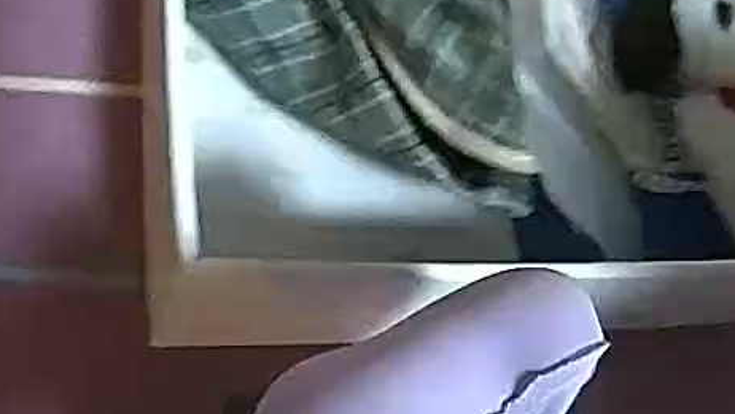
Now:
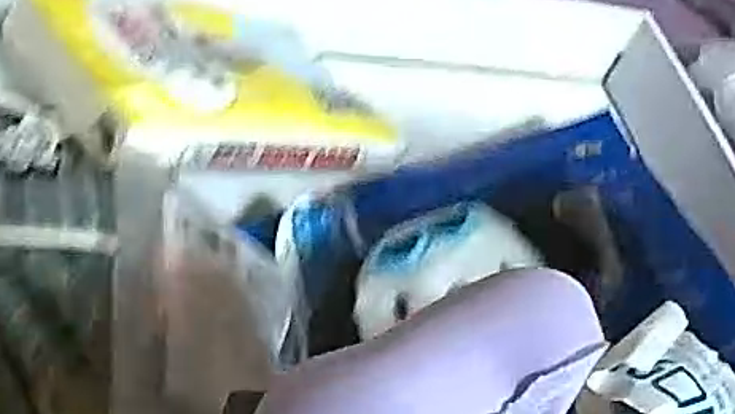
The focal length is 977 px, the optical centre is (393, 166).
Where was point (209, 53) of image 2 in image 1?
out of view
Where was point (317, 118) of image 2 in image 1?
out of view
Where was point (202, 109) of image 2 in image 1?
out of view
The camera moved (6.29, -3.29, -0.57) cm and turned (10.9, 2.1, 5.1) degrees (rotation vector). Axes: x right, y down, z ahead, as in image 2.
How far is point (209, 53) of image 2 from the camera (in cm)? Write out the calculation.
Same point in image 1: out of view, so can't triangulate
Depth by eye ≈ 25.7 cm
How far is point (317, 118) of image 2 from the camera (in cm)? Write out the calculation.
Same point in image 1: out of view, so can't triangulate
Depth by eye ≈ 26.3 cm
